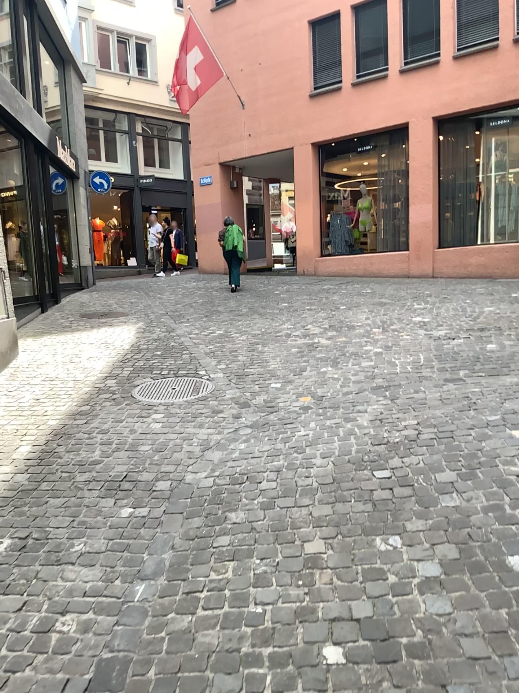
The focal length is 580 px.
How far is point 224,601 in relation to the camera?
2.24 m

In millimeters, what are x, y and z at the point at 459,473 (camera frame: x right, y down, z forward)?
(1033, 692, 2957)

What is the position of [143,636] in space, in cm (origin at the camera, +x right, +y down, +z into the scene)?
(-42, 109, 211)

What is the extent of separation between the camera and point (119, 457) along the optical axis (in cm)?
365

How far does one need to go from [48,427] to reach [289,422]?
1.75 meters

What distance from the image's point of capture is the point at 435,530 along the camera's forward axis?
8.22 ft

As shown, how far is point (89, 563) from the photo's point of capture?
257 cm

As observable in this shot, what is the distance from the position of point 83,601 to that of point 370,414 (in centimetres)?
230

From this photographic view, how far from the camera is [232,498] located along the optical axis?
3.05 metres

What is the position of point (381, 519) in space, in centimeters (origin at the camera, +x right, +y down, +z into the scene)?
(57, 83, 265)

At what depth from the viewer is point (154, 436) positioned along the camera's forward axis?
398cm

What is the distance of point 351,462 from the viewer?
3273mm

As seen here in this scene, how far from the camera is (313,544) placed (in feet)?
8.34

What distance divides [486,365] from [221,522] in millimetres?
2870

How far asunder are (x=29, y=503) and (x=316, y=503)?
1552 millimetres

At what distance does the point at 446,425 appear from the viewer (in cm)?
362

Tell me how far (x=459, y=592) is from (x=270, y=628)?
2.31ft

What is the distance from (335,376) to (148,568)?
9.24 feet
